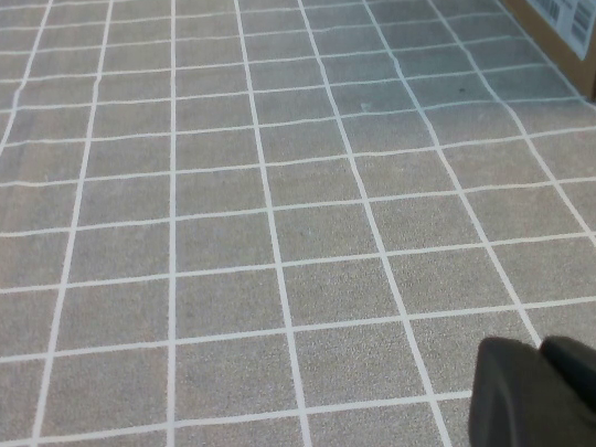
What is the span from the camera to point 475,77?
1.390ft

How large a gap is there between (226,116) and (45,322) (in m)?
0.17

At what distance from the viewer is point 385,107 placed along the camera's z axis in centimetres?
40.0

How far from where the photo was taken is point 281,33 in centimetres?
47.7

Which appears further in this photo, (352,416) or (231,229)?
(231,229)

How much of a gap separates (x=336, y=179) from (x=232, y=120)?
0.271ft

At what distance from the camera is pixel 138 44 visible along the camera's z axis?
0.47m

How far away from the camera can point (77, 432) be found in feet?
0.77

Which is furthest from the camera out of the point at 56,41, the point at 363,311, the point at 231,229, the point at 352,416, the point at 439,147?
the point at 56,41

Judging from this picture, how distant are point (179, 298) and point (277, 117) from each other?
149 millimetres

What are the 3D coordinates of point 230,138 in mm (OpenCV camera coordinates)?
(-38, -48, 379)

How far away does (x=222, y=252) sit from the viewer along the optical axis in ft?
1.01

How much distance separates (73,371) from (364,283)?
0.411 ft

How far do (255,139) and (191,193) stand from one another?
2.26 inches

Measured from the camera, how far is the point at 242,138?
1.243 feet

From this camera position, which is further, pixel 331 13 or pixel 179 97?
pixel 331 13

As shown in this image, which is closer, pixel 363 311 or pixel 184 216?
pixel 363 311

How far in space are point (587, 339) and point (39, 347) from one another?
21.7cm

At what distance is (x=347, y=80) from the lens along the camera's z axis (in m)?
0.43

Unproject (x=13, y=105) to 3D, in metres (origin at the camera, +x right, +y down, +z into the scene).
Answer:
(-0.174, -0.072, 0.411)

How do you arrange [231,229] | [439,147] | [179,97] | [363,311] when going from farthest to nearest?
[179,97] > [439,147] > [231,229] > [363,311]

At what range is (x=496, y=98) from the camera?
40.4 centimetres

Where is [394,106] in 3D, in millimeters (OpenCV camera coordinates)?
(57, -69, 401)
